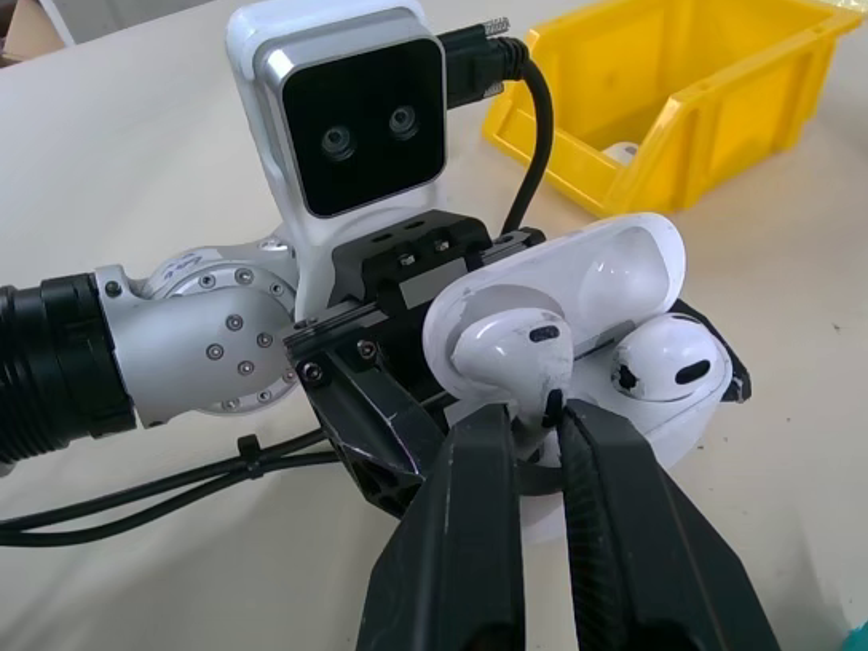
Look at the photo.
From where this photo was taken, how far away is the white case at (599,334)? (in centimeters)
12.7 centimeters
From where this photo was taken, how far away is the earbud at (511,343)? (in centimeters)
10.9 centimeters
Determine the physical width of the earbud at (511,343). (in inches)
0.8 inches
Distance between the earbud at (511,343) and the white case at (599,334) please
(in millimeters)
25 millimeters
